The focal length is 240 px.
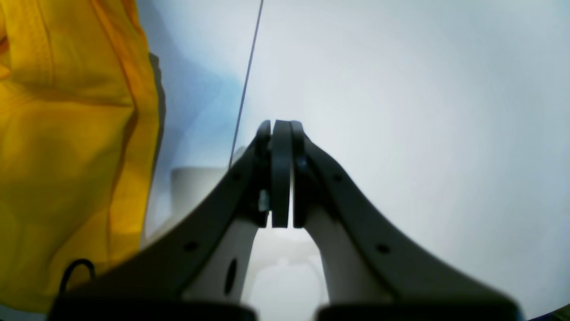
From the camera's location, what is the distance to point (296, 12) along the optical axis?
17.5cm

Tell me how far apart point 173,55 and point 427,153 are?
0.225 m

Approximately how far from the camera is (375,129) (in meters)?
0.209

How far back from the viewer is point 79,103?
149mm

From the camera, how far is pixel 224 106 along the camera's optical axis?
0.571ft

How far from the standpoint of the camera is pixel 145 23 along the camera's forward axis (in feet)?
0.501

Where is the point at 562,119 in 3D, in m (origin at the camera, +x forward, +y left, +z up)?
(0.271, -0.314, 0.047)

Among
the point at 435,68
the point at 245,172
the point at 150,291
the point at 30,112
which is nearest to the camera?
the point at 150,291

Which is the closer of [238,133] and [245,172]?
[245,172]

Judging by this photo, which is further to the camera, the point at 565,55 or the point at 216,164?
the point at 565,55

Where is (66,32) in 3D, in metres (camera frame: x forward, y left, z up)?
(0.135, 0.124, 0.072)

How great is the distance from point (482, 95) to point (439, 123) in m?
0.055

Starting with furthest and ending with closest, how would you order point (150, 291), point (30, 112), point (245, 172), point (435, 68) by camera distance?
point (435, 68) → point (30, 112) → point (245, 172) → point (150, 291)

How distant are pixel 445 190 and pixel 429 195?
0.78 inches

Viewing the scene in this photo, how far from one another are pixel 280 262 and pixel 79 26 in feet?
0.701

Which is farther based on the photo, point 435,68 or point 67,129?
point 435,68

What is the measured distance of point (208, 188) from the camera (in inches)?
7.13

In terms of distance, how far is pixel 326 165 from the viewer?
0.285ft

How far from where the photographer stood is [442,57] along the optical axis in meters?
0.214

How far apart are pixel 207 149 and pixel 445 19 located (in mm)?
227

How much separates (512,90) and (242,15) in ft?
0.885

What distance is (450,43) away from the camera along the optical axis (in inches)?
8.38

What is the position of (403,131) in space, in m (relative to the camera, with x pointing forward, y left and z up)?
(0.217, -0.105, 0.026)
